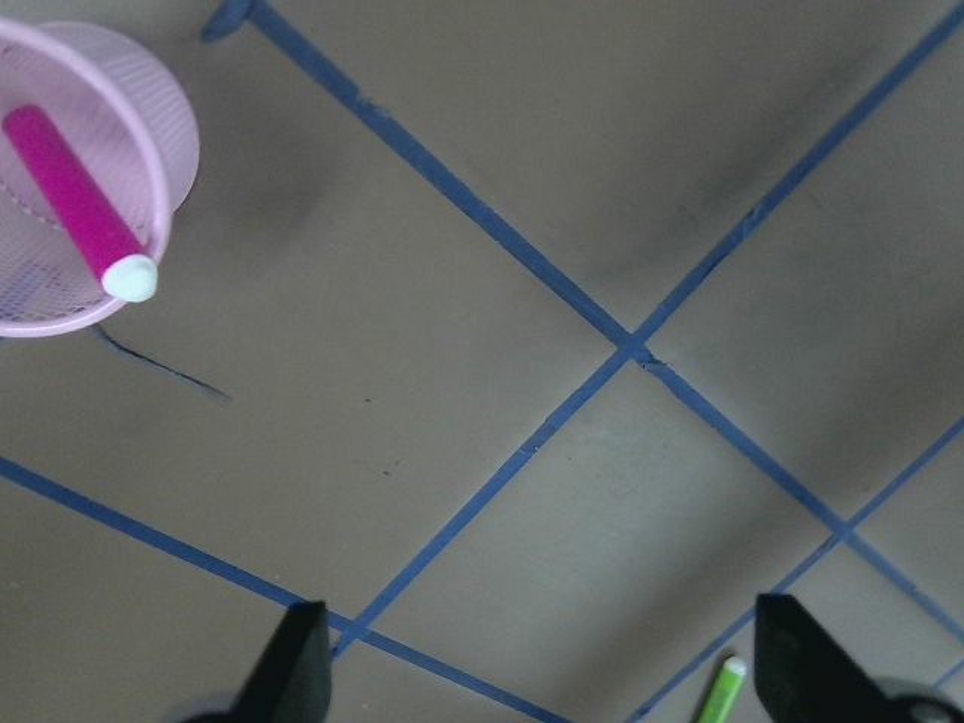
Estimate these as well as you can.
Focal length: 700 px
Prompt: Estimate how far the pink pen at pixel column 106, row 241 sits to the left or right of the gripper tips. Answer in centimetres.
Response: 12.2 centimetres to the left.

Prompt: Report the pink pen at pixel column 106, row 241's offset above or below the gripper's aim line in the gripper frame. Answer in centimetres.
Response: 8.7 centimetres up.

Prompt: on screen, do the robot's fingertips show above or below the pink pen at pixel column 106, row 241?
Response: Below.

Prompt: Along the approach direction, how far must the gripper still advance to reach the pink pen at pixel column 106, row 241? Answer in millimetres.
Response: 53 millimetres.

